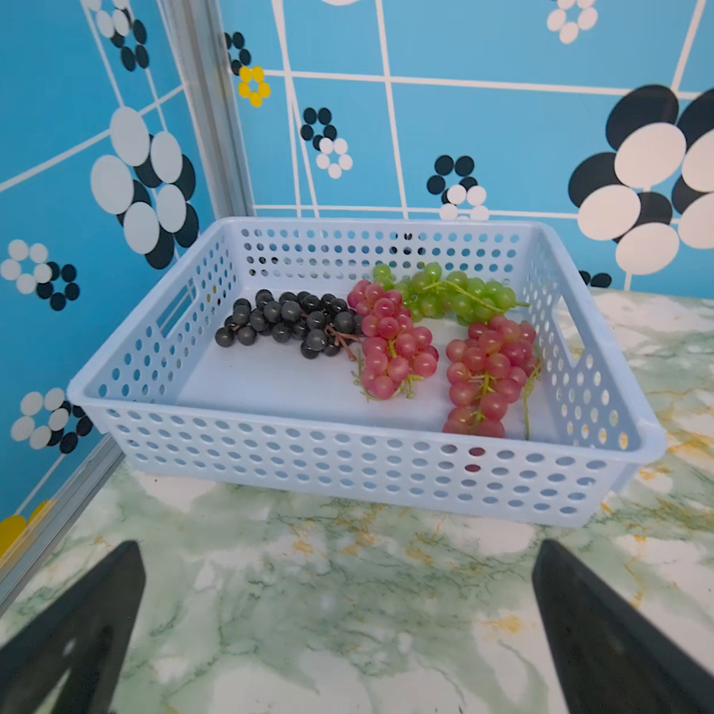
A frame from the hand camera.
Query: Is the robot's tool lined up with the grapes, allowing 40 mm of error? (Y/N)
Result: N
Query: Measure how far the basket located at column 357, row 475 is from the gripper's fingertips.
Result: 157 mm
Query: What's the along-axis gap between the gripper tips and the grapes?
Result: 234 mm
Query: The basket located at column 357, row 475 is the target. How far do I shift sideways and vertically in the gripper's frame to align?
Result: right by 17 mm, then down by 97 mm
